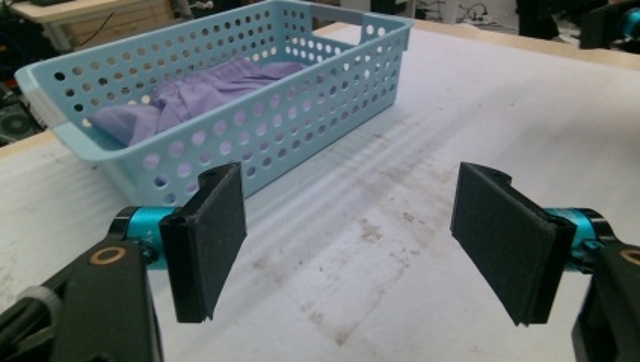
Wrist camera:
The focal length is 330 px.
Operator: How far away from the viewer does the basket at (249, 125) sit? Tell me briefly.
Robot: Around 22.1 cm.
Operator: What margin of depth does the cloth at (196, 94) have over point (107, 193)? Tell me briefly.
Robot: by 4.3 cm
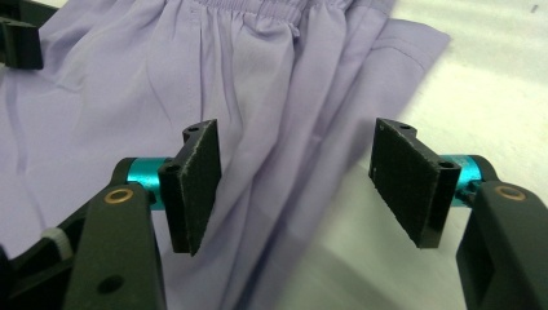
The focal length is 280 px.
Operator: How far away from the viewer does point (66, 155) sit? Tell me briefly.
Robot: Around 13.4 cm.
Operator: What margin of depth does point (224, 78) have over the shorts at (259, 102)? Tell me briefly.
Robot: by 2.7 cm
